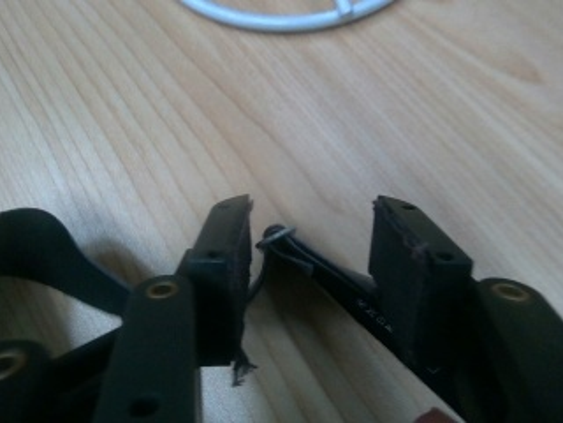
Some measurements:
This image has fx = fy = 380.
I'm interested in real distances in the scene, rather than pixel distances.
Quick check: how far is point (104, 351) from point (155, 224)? About 7.3 cm apart.
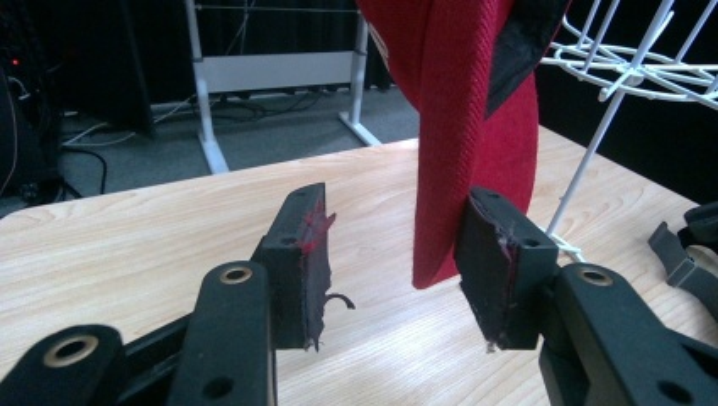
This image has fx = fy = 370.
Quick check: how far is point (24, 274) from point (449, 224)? About 37.4 cm apart.
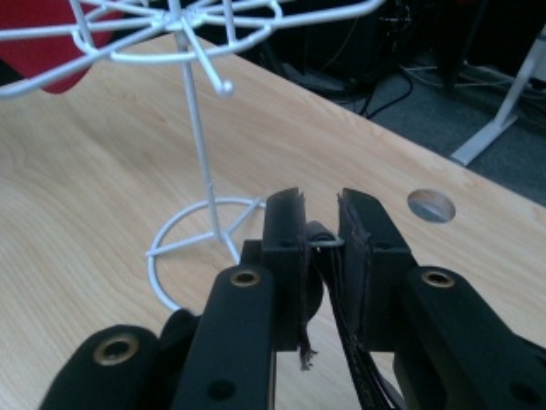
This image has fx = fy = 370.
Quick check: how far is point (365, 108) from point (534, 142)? About 70.5 cm apart.
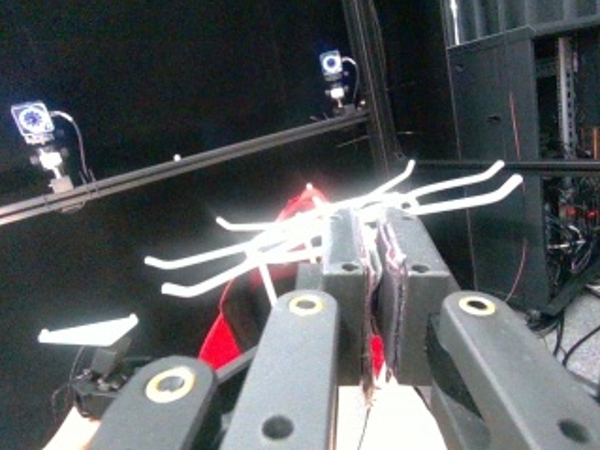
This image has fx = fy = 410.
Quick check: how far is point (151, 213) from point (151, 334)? About 36.5 cm apart.
